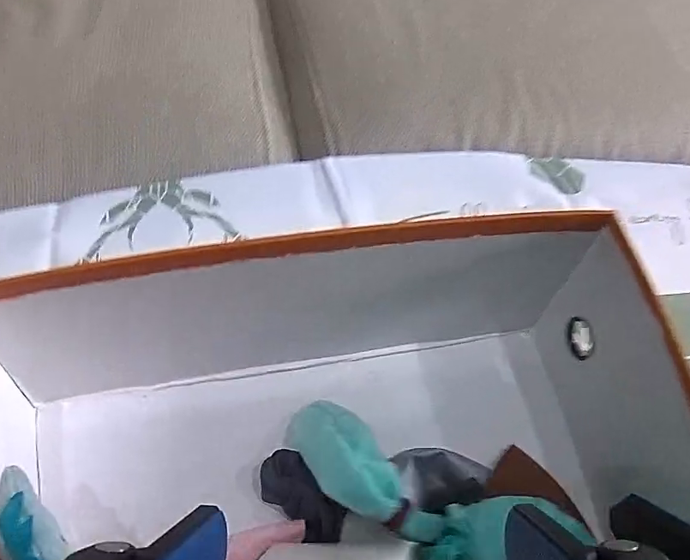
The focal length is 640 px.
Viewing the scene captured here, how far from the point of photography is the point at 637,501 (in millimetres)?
264

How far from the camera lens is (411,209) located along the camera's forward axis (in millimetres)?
415

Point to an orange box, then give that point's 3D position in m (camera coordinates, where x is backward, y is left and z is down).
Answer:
(636, 291), at (-0.266, -0.130, 0.002)

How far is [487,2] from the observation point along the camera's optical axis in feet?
1.806

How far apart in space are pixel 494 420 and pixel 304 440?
0.366 feet

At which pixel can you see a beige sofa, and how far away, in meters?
(225, 17), 0.511 meters

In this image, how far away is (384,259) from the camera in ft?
0.893

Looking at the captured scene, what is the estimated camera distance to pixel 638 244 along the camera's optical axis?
424mm

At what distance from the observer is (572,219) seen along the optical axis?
273 mm

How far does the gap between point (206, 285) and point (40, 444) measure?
13.6cm

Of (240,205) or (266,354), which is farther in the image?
(240,205)

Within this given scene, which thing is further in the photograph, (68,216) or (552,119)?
(552,119)

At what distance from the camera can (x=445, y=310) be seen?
12.85 inches

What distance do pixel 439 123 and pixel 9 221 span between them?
0.313 meters

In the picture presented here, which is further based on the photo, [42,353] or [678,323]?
[678,323]

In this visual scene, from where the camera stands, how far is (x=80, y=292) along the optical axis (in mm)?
237

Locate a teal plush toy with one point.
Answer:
[355, 454]

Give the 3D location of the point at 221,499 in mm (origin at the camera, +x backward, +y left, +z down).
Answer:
(-296, 61, 106)

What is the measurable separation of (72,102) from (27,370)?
244mm

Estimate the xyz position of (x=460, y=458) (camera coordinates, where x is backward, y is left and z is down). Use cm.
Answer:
(-29.3, -5.5, 8.4)
